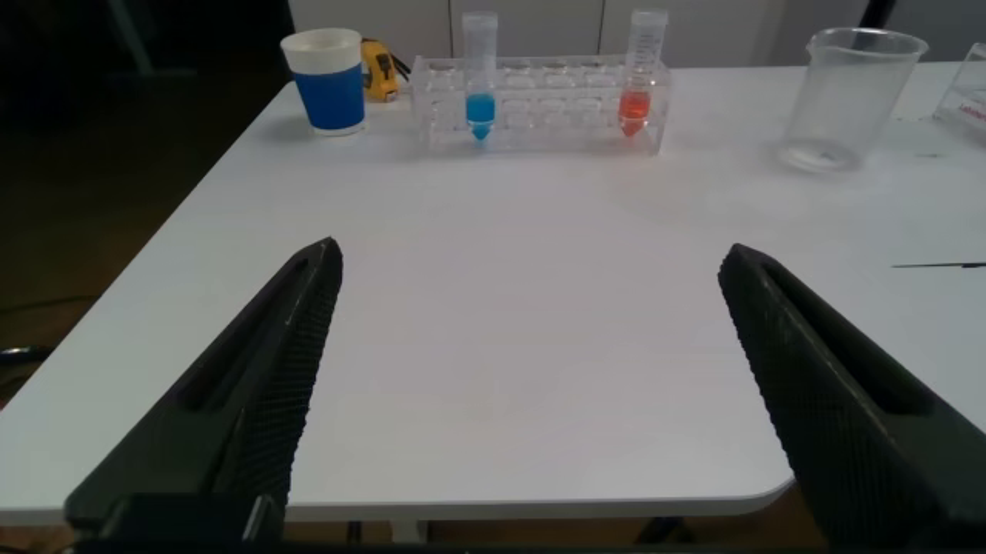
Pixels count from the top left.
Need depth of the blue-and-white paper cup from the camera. Approx. 46.9 cm
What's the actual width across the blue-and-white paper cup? Approx. 6.3 cm
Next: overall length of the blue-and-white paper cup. Approx. 10.6 cm
